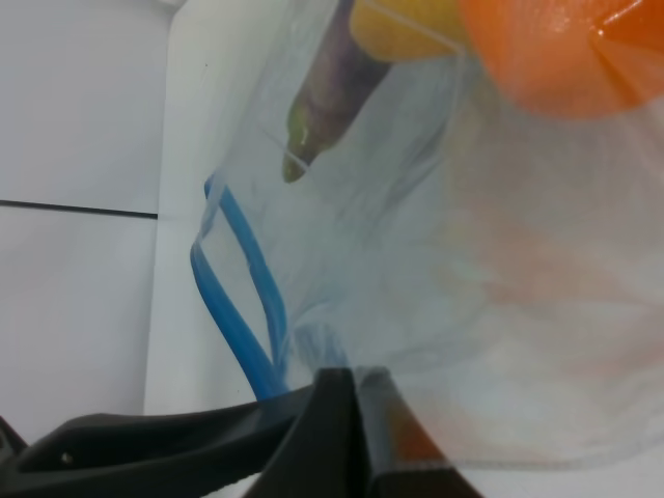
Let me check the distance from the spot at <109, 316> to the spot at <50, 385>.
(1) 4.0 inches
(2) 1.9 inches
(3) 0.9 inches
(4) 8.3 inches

(1) 4.0 inches

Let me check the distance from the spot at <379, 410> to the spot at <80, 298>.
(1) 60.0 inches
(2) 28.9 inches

(2) 28.9 inches

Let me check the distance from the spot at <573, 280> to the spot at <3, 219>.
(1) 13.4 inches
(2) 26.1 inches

(2) 26.1 inches

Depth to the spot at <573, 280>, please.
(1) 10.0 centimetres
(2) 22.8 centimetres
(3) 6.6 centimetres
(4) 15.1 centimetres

(2) 22.8 centimetres

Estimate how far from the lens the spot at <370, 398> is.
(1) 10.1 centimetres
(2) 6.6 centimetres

(1) 10.1 centimetres

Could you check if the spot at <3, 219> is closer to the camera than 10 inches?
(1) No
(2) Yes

(1) No

